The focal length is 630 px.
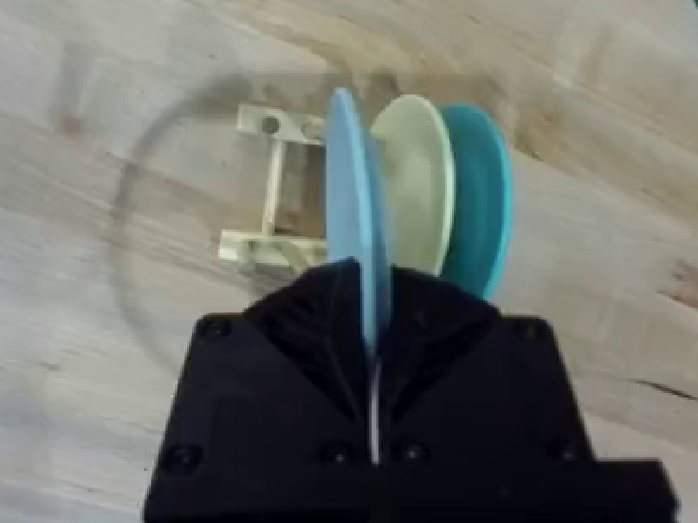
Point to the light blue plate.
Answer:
(350, 191)

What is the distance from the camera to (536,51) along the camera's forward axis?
1.192ft

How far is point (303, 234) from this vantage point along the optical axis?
358 millimetres

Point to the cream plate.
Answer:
(411,191)

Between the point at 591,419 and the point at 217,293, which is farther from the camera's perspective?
the point at 591,419

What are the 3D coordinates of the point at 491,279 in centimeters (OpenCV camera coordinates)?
(5.8, 0.7, 26.0)

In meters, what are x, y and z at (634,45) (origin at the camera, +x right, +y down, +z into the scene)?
(0.173, -0.131, 0.374)

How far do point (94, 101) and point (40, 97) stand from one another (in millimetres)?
25

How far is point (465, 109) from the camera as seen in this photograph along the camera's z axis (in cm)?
29.1

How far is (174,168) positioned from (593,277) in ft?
0.865

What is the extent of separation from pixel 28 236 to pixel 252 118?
13.2 centimetres

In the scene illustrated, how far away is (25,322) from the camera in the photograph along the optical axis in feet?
1.127

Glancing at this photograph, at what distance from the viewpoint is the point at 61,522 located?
0.371 metres

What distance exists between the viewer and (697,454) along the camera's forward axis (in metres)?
0.446

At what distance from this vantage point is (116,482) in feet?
1.219

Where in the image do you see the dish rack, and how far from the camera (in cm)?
(269, 191), 34.4 cm

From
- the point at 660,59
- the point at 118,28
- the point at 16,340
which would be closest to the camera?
the point at 118,28

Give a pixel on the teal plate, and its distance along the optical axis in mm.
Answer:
(484,191), 267 mm

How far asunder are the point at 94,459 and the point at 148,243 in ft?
0.420

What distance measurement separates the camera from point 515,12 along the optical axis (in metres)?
0.357

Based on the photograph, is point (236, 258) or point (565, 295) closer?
point (236, 258)
